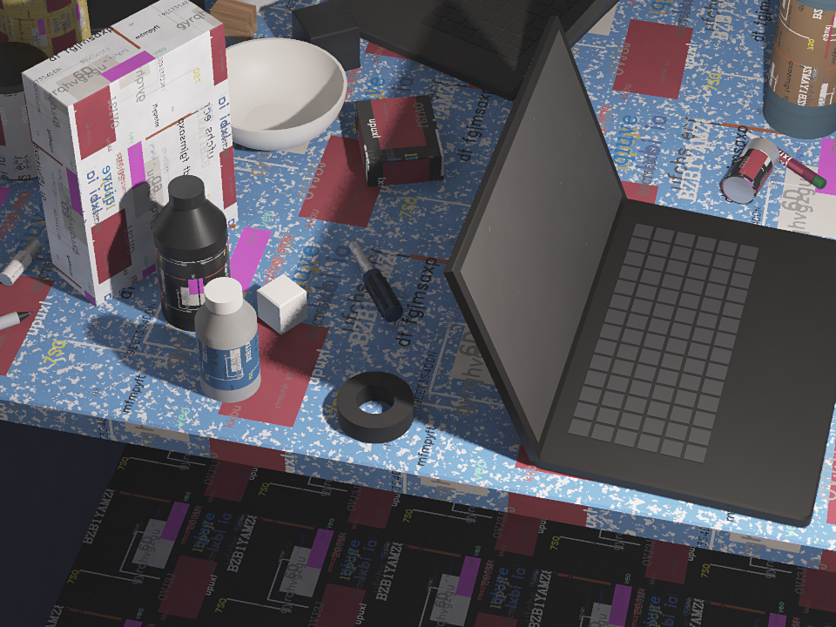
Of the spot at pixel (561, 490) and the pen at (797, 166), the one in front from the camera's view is the spot at pixel (561, 490).
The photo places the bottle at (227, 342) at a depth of 162cm.
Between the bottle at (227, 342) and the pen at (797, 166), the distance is 59cm.
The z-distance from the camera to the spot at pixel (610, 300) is 174cm.
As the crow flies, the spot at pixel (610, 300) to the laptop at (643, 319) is 4cm.
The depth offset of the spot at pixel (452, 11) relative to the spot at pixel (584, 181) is 29cm.
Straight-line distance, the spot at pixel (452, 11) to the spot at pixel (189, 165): 42cm.
